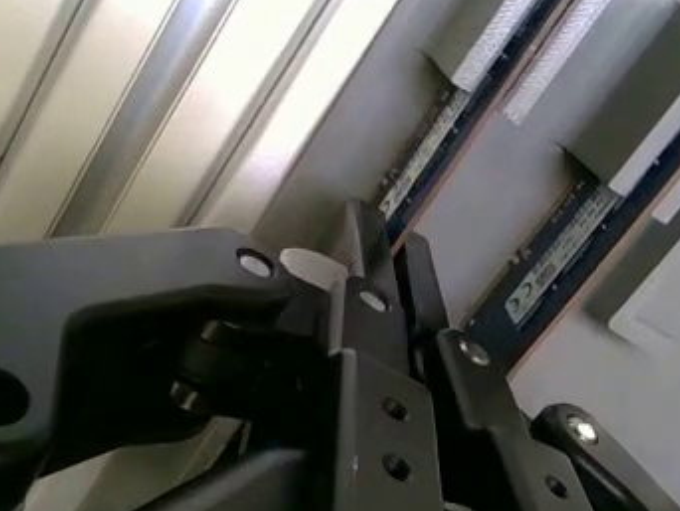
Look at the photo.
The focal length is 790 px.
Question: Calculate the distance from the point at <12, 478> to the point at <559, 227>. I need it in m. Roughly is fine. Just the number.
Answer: 0.13

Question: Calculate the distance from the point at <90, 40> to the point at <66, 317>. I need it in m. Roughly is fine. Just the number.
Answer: 0.09

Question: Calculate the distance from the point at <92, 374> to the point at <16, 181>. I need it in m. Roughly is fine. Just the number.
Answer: 0.09

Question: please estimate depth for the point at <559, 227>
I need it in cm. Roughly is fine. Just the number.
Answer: 16

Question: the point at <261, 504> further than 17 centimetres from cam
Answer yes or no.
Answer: no

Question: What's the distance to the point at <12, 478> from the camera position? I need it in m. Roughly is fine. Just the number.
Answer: 0.06

